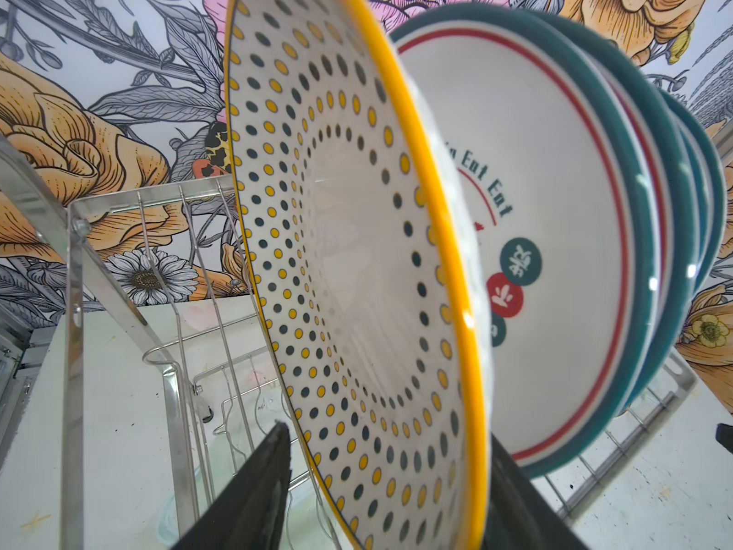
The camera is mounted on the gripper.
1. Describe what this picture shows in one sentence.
A dotted plate with a yellow rim is in front of dark gripper fingers, with white plates with teal rims standing in a metal wire rack against a floral-patterned backdrop.
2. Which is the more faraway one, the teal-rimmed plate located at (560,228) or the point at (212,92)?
point at (212,92)
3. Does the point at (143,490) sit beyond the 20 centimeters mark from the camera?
yes
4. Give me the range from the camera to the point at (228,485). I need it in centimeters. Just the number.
7.2
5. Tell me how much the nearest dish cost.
Can't tell its price from the photo.
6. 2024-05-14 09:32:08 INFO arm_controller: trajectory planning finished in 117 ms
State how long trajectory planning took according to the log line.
Trajectory planning took 117 ms.
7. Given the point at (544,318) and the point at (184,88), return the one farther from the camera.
point at (184,88)
